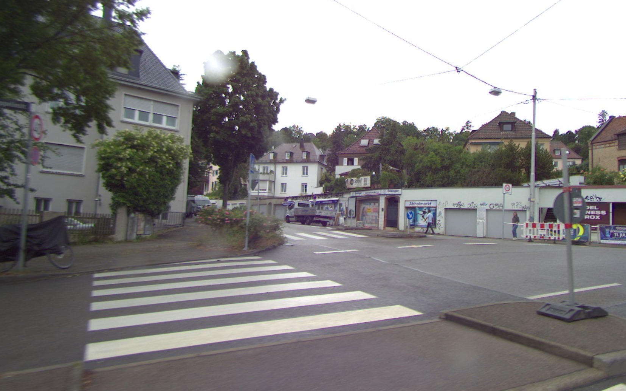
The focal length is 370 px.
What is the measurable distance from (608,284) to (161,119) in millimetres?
22095

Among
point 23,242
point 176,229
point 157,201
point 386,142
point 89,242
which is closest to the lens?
point 23,242

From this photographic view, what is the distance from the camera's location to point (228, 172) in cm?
3212

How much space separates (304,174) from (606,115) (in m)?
45.6

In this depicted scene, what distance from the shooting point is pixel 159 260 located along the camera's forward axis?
9.39 meters

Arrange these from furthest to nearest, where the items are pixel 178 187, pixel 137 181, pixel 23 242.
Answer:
pixel 178 187 > pixel 137 181 > pixel 23 242

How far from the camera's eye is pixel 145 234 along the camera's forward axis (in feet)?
56.4

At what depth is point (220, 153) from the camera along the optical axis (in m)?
32.6

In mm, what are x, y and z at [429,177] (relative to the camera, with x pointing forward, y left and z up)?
(33906, -10720, 1562)

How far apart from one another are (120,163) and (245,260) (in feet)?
30.6

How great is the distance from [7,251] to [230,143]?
69.0 feet

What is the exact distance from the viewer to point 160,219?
22128 mm

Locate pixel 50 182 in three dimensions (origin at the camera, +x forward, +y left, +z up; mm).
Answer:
(20078, 13869, 645)

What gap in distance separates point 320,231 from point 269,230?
582cm

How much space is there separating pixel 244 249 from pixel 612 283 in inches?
352

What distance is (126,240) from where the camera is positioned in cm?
1560

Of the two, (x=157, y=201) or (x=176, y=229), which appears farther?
(x=176, y=229)

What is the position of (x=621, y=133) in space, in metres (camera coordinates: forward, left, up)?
(44.16, -37.44, 7.25)

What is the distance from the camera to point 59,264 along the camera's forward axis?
8636 millimetres

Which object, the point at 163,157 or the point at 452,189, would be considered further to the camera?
the point at 452,189

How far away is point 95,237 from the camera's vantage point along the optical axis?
1499 cm

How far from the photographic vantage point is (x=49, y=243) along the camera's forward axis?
8464mm

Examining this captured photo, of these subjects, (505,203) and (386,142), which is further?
(386,142)
